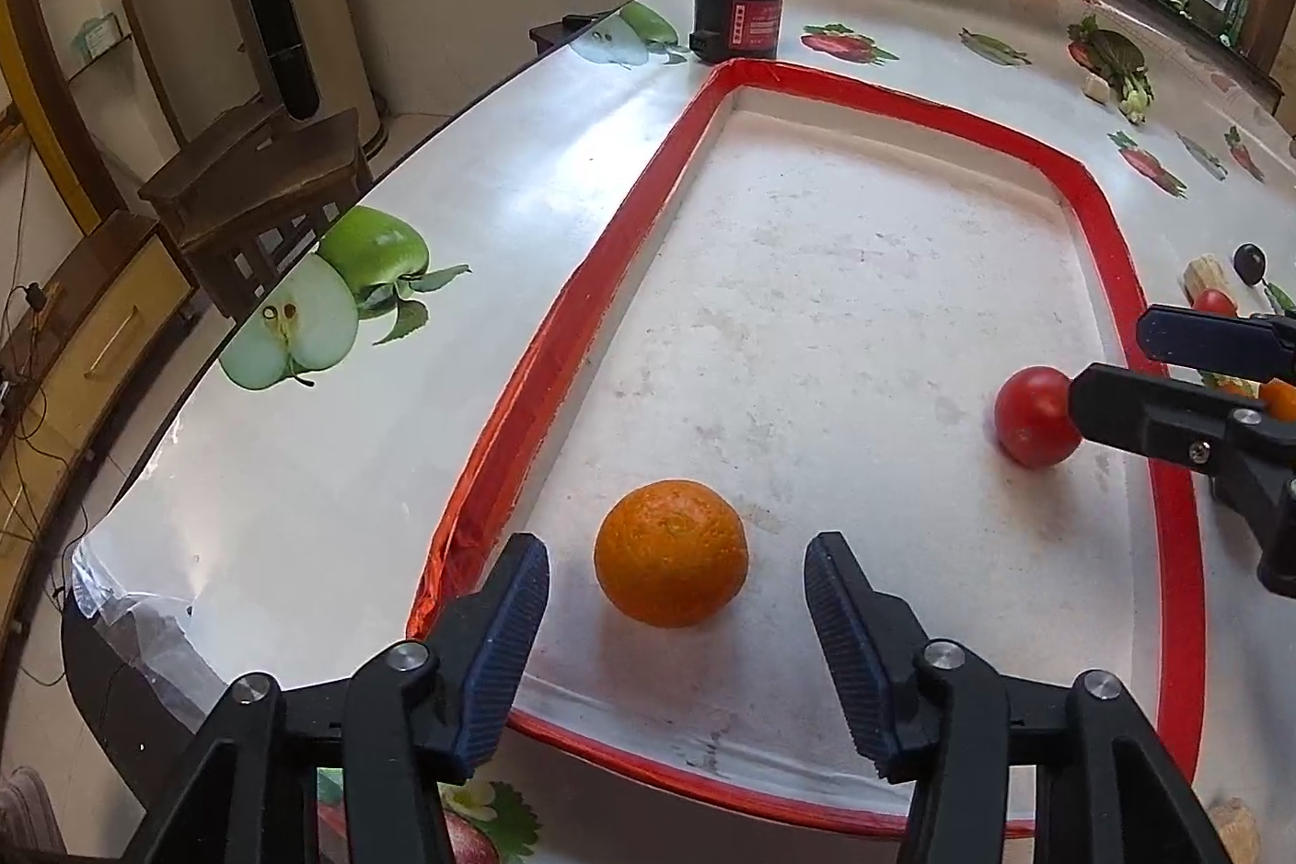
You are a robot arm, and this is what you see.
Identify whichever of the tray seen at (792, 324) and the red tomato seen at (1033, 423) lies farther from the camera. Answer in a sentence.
As for the tray seen at (792, 324) and the red tomato seen at (1033, 423), the farther away is the tray.
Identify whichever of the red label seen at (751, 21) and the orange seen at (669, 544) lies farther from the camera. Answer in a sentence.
As for the red label seen at (751, 21) and the orange seen at (669, 544), the farther away is the red label.
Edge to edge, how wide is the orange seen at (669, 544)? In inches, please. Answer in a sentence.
From the image, the width of the orange seen at (669, 544) is estimated at 1.3 inches.
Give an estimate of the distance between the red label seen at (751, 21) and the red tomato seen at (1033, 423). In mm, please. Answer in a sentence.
Going straight from the red label seen at (751, 21) to the red tomato seen at (1033, 423) covers 292 millimeters.
